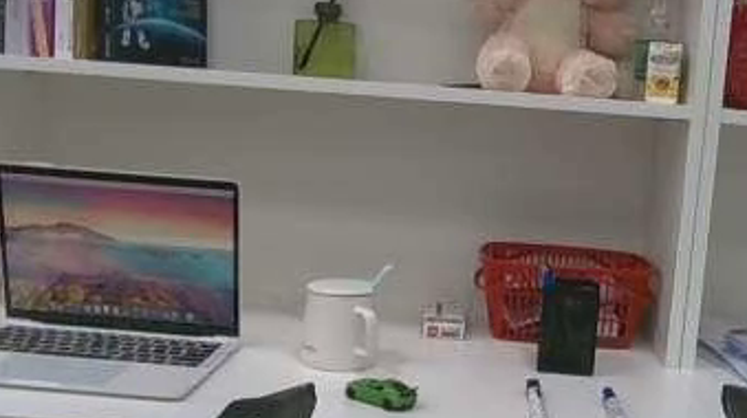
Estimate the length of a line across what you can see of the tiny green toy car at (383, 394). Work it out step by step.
Physical size ≈ 7.6 cm
Edge pixels: (347, 394), (415, 394)
Size in the image = 415 − 347 = 68 px
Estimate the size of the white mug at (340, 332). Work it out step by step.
Physical size ≈ 10.6 cm
Edge pixels: (340, 280), (340, 370)
Size in the image = 370 − 280 = 90 px
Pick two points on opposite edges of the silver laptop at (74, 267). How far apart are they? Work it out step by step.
Physical size ≈ 25.0 cm
Edge pixels: (64, 391), (83, 170)
Size in the image = √((83 − 64)² + (391 − 170)²) = 222 px
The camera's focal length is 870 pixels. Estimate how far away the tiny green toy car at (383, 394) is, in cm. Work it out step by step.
Depth = focal length × physical size / size in the image = 870 × 7.6 / 68 = 97.2 cm
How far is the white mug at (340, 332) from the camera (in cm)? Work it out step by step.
Depth = focal length × physical size / size in the image = 870 × 10.6 / 90 = 102.5 cm
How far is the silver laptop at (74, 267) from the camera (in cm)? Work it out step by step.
Depth = focal length × physical size / size in the image = 870 × 25.0 / 222 = 98.0 cm
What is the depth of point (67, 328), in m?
1.064
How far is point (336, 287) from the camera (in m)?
1.026
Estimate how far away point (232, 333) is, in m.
1.080
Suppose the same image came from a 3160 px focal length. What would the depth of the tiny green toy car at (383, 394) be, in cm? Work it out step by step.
Depth = focal length × physical size / size in the image = 3160 × 7.6 / 68 = 353.2 cm
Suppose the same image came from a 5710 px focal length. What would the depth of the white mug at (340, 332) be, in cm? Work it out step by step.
Depth = focal length × physical size / size in the image = 5710 × 10.6 / 90 = 672.5 cm
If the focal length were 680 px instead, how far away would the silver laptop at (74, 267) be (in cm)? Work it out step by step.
Depth = focal length × physical size / size in the image = 680 × 25.0 / 222 = 76.6 cm
